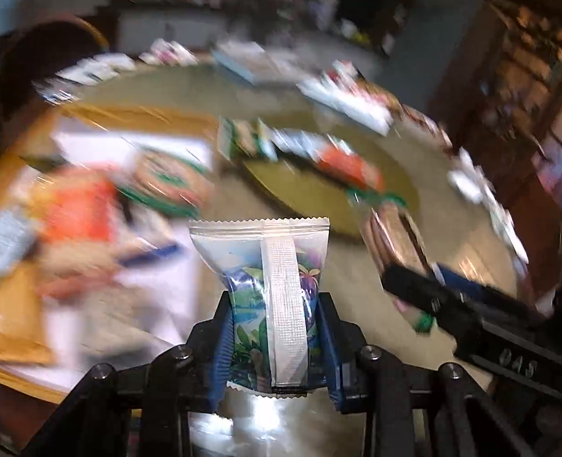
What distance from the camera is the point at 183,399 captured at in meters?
0.062

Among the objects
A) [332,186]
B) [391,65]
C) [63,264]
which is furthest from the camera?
[391,65]

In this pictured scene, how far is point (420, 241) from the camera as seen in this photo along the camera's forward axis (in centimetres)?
18.5

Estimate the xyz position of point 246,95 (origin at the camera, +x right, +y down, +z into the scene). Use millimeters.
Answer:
(-75, -287, 551)

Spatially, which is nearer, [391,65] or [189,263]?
[189,263]

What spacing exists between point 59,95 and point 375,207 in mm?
606

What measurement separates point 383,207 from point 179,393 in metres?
0.159

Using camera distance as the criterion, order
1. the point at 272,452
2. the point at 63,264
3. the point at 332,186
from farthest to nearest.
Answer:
the point at 332,186
the point at 272,452
the point at 63,264

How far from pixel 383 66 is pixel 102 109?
6.540 feet

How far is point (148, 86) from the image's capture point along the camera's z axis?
486 mm

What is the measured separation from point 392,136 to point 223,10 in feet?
3.930

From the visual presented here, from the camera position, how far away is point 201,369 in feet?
0.236

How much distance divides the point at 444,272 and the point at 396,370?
0.150 metres

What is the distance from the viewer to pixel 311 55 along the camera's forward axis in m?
1.519

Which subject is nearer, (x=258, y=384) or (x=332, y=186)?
(x=258, y=384)

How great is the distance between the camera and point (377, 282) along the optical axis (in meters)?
0.318

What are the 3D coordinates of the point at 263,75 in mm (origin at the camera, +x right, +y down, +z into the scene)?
(-40, -359, 585)

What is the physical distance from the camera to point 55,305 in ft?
0.480

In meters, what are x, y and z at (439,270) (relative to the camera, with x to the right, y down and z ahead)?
(0.119, 0.032, 0.185)

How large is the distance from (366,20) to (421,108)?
73.0 centimetres

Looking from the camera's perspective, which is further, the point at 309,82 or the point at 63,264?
the point at 309,82

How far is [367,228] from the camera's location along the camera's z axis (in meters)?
0.164

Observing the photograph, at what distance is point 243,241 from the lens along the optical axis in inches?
4.58
